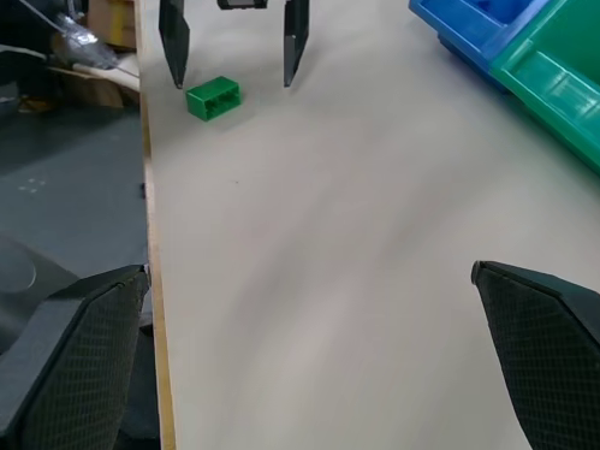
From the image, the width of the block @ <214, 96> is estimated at 0.02 m.
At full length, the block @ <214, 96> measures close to 0.04 m.
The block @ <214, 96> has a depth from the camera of 0.30 m.
